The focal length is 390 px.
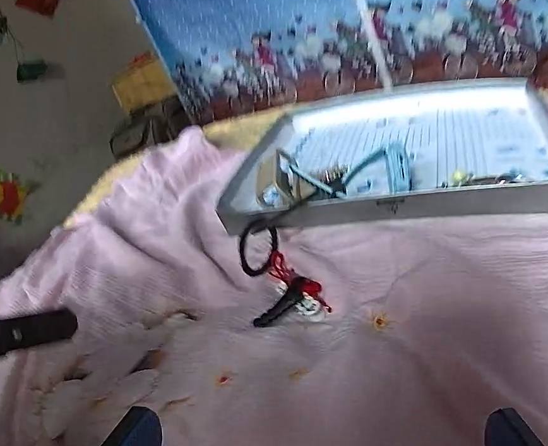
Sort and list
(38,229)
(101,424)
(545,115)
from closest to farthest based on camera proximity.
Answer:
(101,424)
(545,115)
(38,229)

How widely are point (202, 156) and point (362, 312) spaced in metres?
0.365

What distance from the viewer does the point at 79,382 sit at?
0.791ft

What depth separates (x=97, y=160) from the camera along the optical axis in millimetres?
2346

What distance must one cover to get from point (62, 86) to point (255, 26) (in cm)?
165.6

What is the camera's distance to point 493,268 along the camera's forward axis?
23.1 centimetres

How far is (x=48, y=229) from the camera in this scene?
201.2 centimetres

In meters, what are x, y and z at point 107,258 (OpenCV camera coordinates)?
(-0.194, 0.033, 0.420)

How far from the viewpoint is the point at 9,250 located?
179.0 centimetres

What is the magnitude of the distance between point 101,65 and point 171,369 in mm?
2700

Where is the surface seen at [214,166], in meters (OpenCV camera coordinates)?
(-0.084, -0.082, 0.547)

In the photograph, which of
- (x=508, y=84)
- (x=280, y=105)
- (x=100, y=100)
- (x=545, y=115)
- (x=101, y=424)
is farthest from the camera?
(x=100, y=100)

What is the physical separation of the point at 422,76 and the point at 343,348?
1.005 meters

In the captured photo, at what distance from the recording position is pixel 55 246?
0.528 metres

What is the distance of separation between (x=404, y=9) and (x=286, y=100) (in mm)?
483

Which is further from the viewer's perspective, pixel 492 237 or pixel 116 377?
pixel 492 237

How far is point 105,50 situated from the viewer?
2370 mm

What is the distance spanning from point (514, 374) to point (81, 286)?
399 mm

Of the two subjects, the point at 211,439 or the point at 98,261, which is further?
the point at 98,261

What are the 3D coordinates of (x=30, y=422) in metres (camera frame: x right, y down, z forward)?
(-0.187, 0.133, 0.219)

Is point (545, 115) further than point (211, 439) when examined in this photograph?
Yes

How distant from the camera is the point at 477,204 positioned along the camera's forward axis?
28.2cm

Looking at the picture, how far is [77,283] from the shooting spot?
0.383 m
